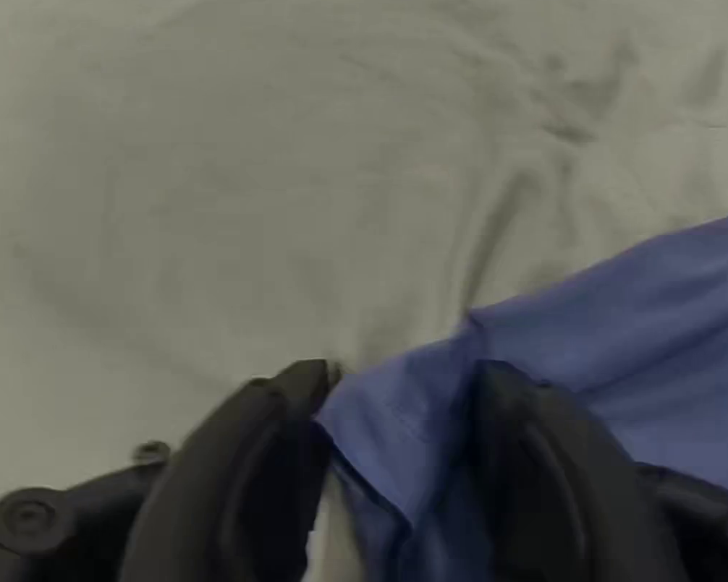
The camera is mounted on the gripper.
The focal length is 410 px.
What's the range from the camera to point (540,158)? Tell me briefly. 126 mm or so.
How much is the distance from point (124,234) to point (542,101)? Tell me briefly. That's roughly 167 mm.
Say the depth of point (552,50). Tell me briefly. Approximately 141 mm.
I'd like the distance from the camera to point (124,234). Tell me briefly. Roughly 140 mm from the viewpoint.
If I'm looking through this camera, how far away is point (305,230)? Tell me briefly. About 131 mm from the camera.
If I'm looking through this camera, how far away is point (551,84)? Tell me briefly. Looks like 135 mm.
